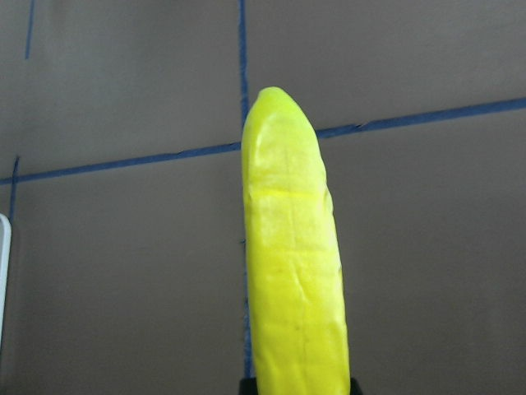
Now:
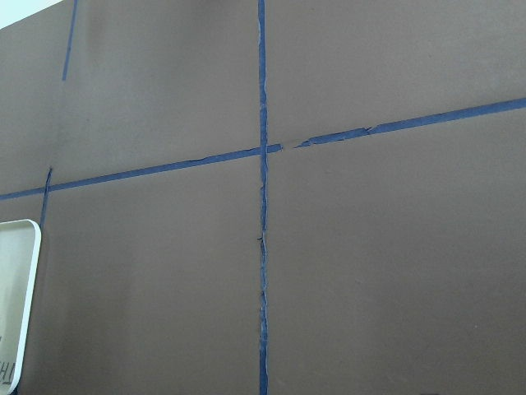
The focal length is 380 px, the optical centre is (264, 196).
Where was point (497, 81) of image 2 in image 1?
[500, 76]
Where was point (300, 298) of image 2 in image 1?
hidden
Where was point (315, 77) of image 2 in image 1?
[301, 65]
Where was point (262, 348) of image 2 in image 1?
[246, 359]
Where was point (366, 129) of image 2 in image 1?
[357, 126]
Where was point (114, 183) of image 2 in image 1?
[86, 175]
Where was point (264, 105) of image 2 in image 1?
[245, 95]
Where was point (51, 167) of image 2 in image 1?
[18, 156]
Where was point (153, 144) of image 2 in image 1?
[126, 134]
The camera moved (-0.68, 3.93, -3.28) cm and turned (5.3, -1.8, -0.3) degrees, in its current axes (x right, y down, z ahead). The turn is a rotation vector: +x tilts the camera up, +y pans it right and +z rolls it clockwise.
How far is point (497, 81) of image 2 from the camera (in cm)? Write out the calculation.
In image 1: (500, 76)
Lens distortion: small
Without the rotation = (500, 76) rotated by (-5.3, 1.8, 0.3) degrees = (511, 113)
Parallax in y = 113 - 81 = 32 px
Pixels from centre = 113 - 196 = -83 px
Depth = (focal length × move down - pixels from centre × move ahead) / parallax = (380 × 3.93 - (-83) × (-3.28)) / 32 = (1493.4 - 272.24) / 32 = 1221.16 / 32 = 38.2 cm
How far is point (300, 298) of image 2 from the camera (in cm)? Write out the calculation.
In image 1: hidden, so can't triangulate
Estimated depth ≈ 41.3 cm
